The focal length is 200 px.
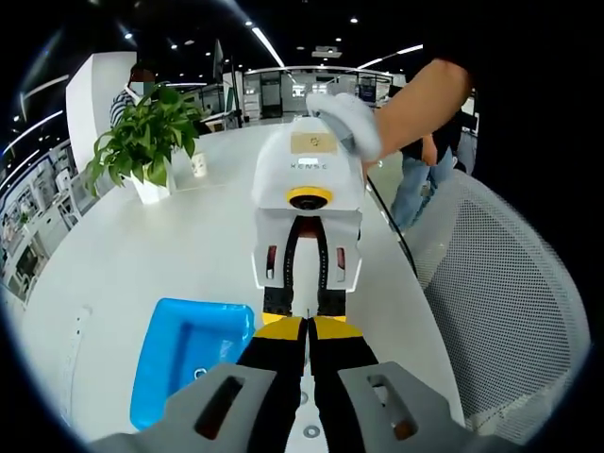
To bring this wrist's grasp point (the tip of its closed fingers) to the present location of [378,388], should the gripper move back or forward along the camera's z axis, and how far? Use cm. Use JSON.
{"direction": "back", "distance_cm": 7.0}

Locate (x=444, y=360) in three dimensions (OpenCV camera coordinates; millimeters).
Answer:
(165, 159, 152)

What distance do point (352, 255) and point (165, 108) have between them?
0.573m

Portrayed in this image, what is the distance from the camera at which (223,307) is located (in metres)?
0.178

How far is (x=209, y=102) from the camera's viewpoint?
4.438 m

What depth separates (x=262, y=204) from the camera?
131 mm

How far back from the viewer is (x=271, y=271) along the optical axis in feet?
0.510

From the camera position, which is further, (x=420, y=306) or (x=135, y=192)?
(x=135, y=192)

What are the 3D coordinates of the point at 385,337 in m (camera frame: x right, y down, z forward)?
(0.093, 0.129, 0.194)

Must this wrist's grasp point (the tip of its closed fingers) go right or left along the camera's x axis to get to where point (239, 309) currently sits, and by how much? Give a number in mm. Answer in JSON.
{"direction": "left", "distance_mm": 69}

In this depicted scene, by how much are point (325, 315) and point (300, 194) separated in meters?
0.097

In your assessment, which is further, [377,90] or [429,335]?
[377,90]

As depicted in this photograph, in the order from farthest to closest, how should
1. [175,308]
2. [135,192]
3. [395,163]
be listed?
[395,163] → [135,192] → [175,308]

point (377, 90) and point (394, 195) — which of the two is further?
point (377, 90)

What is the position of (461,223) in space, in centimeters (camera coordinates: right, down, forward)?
(22.5, -0.6, 22.5)

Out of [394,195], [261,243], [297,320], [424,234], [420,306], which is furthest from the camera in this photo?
[394,195]

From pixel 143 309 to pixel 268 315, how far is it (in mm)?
233

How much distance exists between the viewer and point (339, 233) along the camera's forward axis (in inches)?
6.22

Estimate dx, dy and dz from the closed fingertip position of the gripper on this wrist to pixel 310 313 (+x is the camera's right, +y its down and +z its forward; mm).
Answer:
(2, 47, 111)

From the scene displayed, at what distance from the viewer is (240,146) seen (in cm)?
89.8

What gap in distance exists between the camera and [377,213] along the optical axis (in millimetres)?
393

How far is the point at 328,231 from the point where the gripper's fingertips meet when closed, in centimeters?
7.1

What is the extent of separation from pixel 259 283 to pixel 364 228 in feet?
0.833

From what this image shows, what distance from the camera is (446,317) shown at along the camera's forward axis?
0.210 m

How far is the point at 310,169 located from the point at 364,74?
6.402 m

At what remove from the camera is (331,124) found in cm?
10.9

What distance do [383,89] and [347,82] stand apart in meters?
1.086
